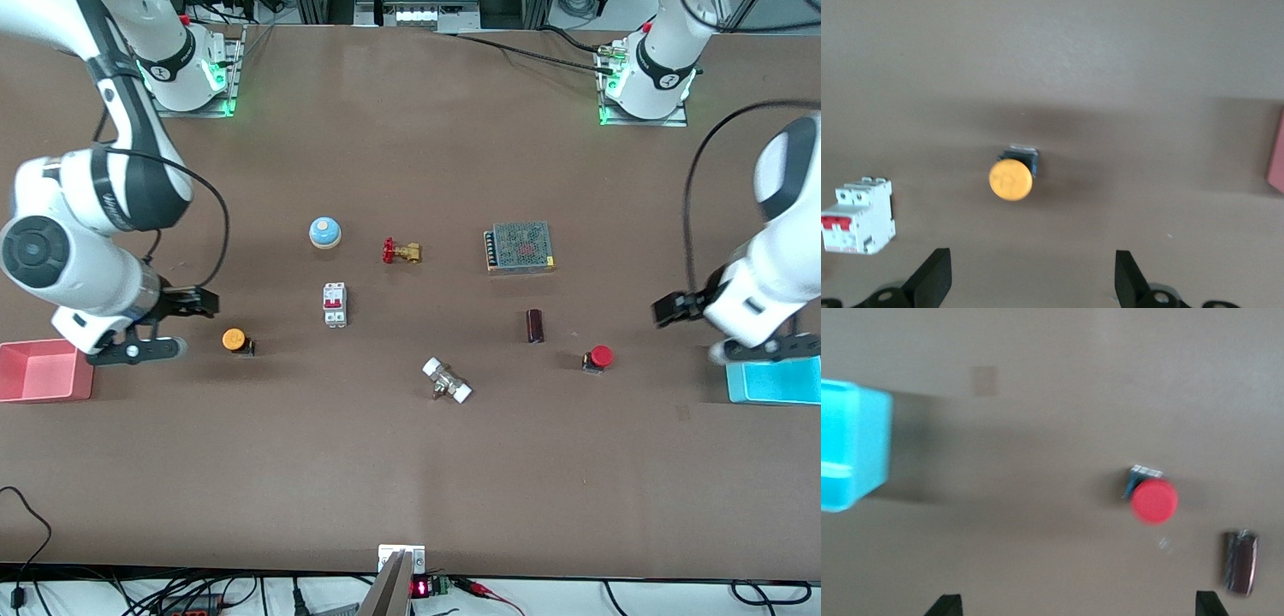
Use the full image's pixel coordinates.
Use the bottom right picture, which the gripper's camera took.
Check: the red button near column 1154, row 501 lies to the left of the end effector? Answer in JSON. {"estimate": false}
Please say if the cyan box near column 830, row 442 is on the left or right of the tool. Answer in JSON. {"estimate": "left"}
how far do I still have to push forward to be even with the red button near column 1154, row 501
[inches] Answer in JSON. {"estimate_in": 6.6}
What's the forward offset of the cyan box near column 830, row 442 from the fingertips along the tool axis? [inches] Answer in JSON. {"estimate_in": 9.0}
